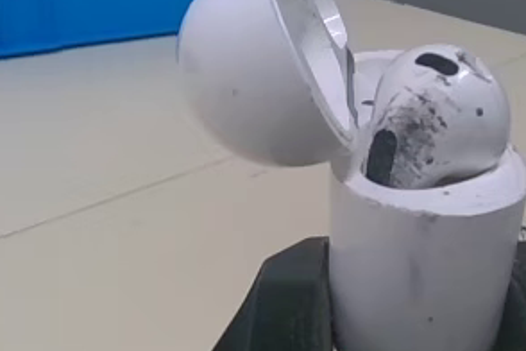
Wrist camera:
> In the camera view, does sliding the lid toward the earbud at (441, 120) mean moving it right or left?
Right.
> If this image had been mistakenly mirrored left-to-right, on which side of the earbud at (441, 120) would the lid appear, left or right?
Right.
